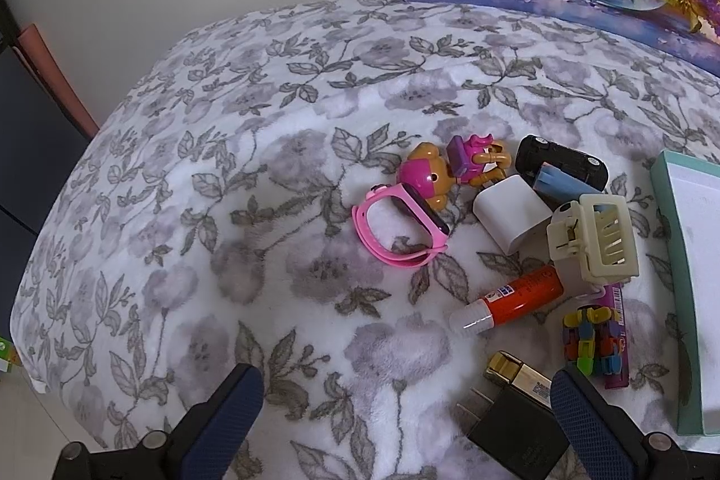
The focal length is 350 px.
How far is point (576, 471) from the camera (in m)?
0.17
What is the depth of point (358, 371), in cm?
21.3
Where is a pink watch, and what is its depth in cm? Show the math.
Pixel: (412, 200)
Opposite edges: (367, 192), (428, 261)
Apparent size = sqrt((428 - 367)^2 + (261 - 192)^2) = 92 px
Real size: about 6.2 cm
Distance = focal length * real size / apparent size = 350 * 6.2 / 92 = 23.6 cm
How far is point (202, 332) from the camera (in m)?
0.23
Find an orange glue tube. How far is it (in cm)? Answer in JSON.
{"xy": [539, 286], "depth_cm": 20.1}
